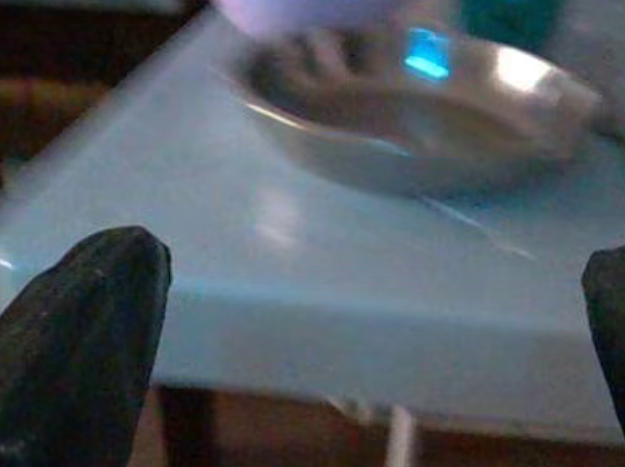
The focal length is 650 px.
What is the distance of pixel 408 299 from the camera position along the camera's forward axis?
0.598 feet

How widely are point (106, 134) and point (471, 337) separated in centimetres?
17.4

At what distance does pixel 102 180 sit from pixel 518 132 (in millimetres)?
176

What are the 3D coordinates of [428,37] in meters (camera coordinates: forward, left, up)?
(0.308, -0.056, 0.094)

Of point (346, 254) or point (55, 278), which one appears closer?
point (55, 278)

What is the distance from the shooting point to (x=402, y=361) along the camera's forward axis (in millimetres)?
175

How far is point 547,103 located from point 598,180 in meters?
0.052

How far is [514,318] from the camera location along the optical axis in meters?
0.175

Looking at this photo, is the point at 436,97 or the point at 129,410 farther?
the point at 436,97

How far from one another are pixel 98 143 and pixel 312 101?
9.4 cm

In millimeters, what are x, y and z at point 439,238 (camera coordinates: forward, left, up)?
(212, -42, -2)

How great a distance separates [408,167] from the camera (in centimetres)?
20.8

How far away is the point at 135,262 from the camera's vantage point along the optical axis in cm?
8.8

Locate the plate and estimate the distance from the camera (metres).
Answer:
(420, 108), 0.299 metres

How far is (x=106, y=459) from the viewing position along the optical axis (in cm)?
7.5

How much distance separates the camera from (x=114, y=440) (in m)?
0.077

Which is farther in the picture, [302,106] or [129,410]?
[302,106]

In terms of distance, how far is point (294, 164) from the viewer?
0.249 metres
